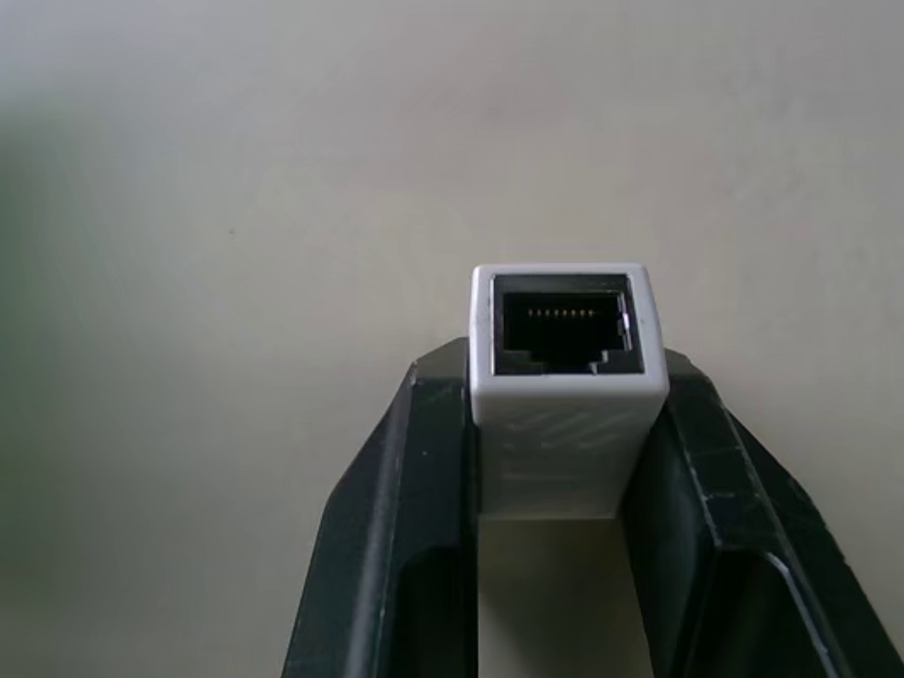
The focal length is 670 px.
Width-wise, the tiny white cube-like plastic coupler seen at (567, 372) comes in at 2.1 centimeters.
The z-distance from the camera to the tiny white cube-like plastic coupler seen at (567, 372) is 7.1 centimeters.
